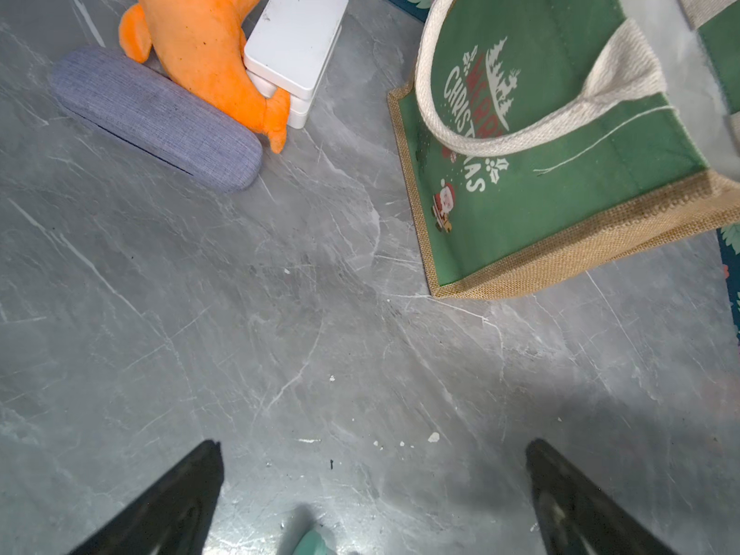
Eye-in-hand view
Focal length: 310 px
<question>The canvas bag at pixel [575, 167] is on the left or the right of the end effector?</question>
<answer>right</answer>
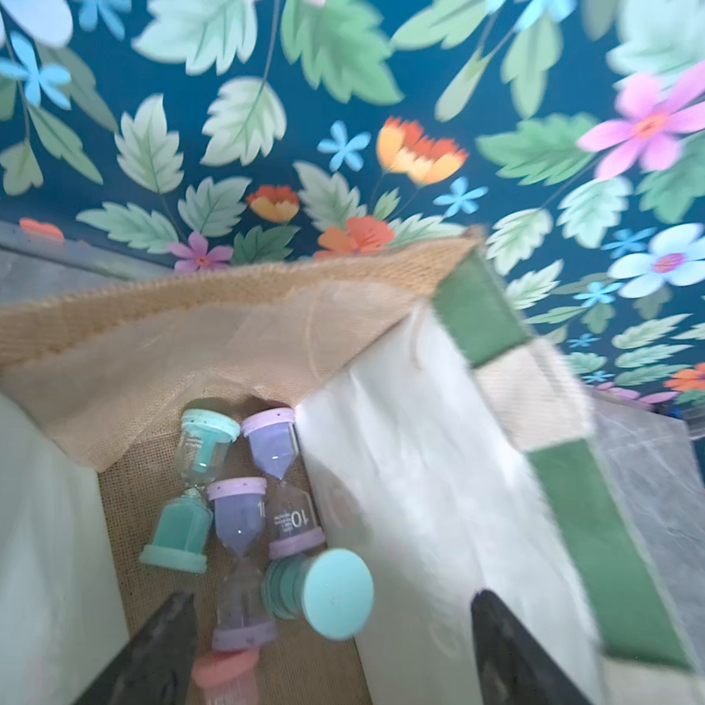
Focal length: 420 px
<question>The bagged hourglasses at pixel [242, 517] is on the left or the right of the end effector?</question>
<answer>left</answer>
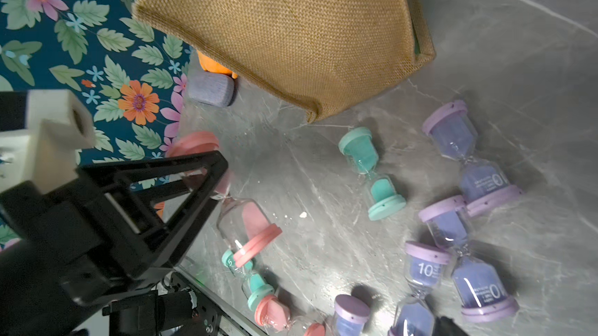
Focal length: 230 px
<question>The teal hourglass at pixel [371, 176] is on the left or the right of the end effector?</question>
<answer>right</answer>
